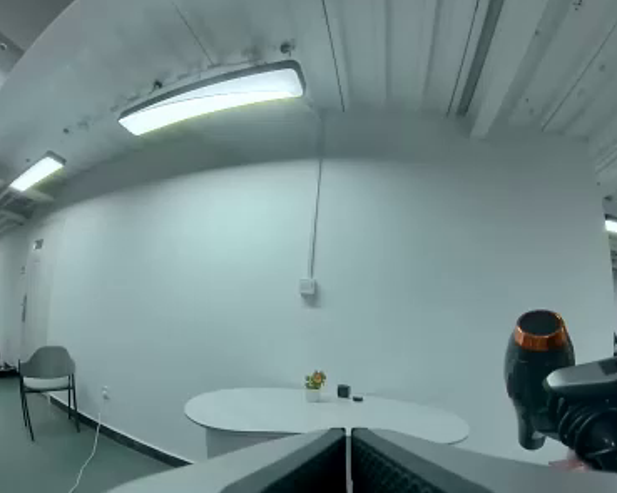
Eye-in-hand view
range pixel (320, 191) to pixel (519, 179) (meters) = 1.3
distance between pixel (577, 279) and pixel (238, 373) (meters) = 2.2
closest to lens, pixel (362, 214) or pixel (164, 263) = pixel (362, 214)
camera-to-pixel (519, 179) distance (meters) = 1.3
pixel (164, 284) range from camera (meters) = 1.7
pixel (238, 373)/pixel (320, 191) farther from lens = pixel (320, 191)
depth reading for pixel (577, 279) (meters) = 1.0
